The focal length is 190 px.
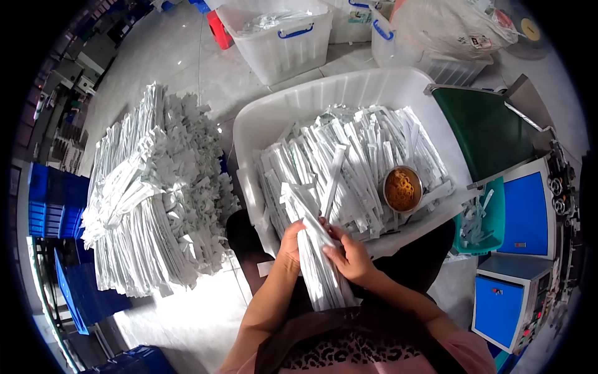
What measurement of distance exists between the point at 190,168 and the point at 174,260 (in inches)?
8.84

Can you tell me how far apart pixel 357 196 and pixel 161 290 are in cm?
54.8

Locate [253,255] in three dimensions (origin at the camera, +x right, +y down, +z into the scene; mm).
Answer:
(-120, 136, 442)

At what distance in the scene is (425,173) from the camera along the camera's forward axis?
581mm

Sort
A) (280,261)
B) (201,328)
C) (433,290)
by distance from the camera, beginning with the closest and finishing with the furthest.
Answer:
(280,261), (433,290), (201,328)

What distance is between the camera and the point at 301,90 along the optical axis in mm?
508

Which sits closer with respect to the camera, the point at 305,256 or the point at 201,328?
the point at 305,256

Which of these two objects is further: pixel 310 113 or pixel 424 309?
pixel 310 113

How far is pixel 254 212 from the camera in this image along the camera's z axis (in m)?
0.456

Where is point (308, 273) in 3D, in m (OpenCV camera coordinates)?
(0.010, 0.134, 0.332)

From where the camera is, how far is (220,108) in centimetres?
98.9

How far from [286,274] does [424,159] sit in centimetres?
61.4

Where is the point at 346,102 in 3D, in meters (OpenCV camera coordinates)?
(0.160, -0.358, 0.629)

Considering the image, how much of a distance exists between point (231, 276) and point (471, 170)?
1.084 m

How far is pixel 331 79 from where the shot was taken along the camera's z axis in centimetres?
49.5

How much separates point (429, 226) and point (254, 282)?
18.83 inches

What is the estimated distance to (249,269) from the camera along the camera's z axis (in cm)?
43.3

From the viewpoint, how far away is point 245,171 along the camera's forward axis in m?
0.474

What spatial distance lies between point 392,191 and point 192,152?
57.1 centimetres

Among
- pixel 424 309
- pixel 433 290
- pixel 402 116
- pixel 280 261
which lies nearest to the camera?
pixel 424 309

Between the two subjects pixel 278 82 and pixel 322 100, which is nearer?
pixel 322 100

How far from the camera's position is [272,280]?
0.360 meters

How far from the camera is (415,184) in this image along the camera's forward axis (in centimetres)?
51.9
